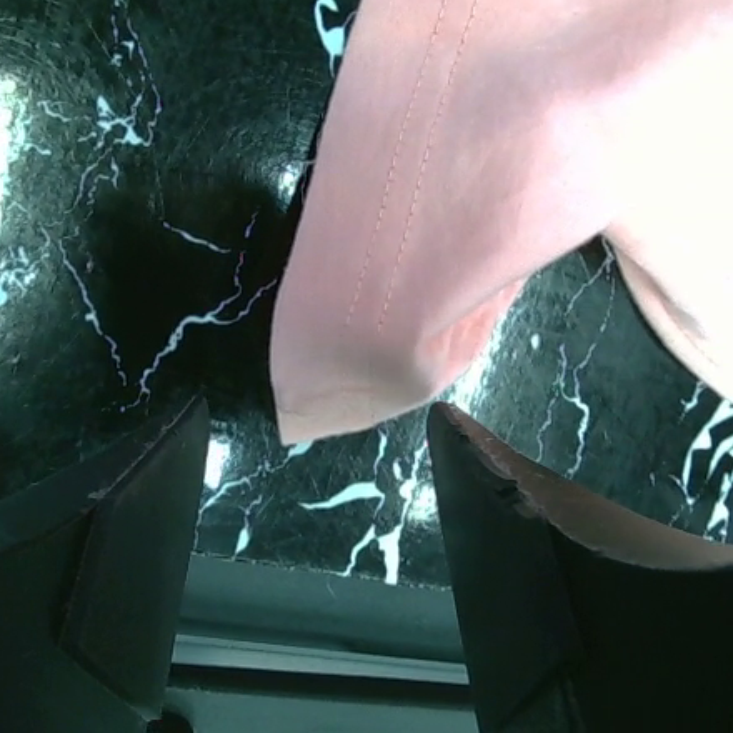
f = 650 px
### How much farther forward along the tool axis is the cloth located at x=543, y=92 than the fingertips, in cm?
approx. 4.9 centimetres

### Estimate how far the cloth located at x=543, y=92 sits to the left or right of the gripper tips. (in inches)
right 1.9 inches

